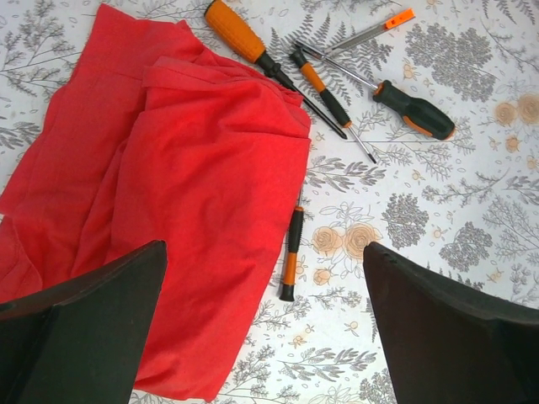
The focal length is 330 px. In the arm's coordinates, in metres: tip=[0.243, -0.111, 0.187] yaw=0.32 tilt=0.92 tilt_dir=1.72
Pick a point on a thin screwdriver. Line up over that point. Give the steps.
Thin screwdriver: at (424, 117)
Where the gripper would land: (227, 231)
Error right in the picture ≈ 0.203 m
Error up in the picture ≈ 0.118 m
Picture right, in the arm's axes = (cos(yaw), sin(yaw)) = (cos(0.32), sin(0.32)) = (0.949, 0.315)
Picture up, in the arm's axes = (-sin(yaw), cos(yaw)) = (-0.315, 0.949)
Move = error right × picture right + error up × picture up = 0.203 × (0.949, 0.315) + 0.118 × (-0.315, 0.949) = (0.155, 0.176) m
Goal = tip + move = (0.243, -0.111) + (0.155, 0.176) = (0.398, 0.065) m
Length of the move = √(0.155² + 0.176²) = 0.235 m
Lined up already (within 0.02 m)? 0.235 ≥ 0.02, so no
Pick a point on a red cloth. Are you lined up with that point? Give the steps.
Red cloth: at (171, 143)
Where the gripper would land: (227, 231)
Error right in the picture ≈ -0.049 m
Error up in the picture ≈ 0.074 m
Picture right, in the arm's axes = (cos(yaw), sin(yaw)) = (cos(0.32), sin(0.32)) = (0.949, 0.315)
Picture up, in the arm's axes = (-sin(yaw), cos(yaw)) = (-0.315, 0.949)
Move = error right × picture right + error up × picture up = -0.049 × (0.949, 0.315) + 0.074 × (-0.315, 0.949) = (-0.070, 0.055) m
Goal = tip + move = (0.243, -0.111) + (-0.070, 0.055) = (0.173, -0.056) m
Length of the move = √((-0.070)² + 0.055²) = 0.089 m
Lined up (within 0.02 m)? 0.089 ≥ 0.02, so no
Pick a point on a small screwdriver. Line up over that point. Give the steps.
Small screwdriver: at (306, 67)
Where the gripper would land: (227, 231)
Error right in the picture ≈ 0.079 m
Error up in the picture ≈ 0.166 m
Picture right, in the arm's axes = (cos(yaw), sin(yaw)) = (cos(0.32), sin(0.32)) = (0.949, 0.315)
Picture up, in the arm's axes = (-sin(yaw), cos(yaw)) = (-0.315, 0.949)
Move = error right × picture right + error up × picture up = 0.079 × (0.949, 0.315) + 0.166 × (-0.315, 0.949) = (0.023, 0.182) m
Goal = tip + move = (0.243, -0.111) + (0.023, 0.182) = (0.266, 0.071) m
Length of the move = √(0.023² + 0.182²) = 0.183 m
Lined up already (within 0.02 m)? 0.183 ≥ 0.02, so no
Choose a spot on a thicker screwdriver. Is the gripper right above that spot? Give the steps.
Thicker screwdriver: at (229, 25)
Where the gripper would land: (227, 231)
Error right in the picture ≈ -0.001 m
Error up in the picture ≈ 0.191 m
Picture right, in the arm's axes = (cos(yaw), sin(yaw)) = (cos(0.32), sin(0.32)) = (0.949, 0.315)
Picture up, in the arm's axes = (-sin(yaw), cos(yaw)) = (-0.315, 0.949)
Move = error right × picture right + error up × picture up = -0.001 × (0.949, 0.315) + 0.191 × (-0.315, 0.949) = (-0.061, 0.181) m
Goal = tip + move = (0.243, -0.111) + (-0.061, 0.181) = (0.182, 0.070) m
Length of the move = √((-0.061)² + 0.181²) = 0.191 m
Lined up (within 0.02 m)? 0.191 ≥ 0.02, so no
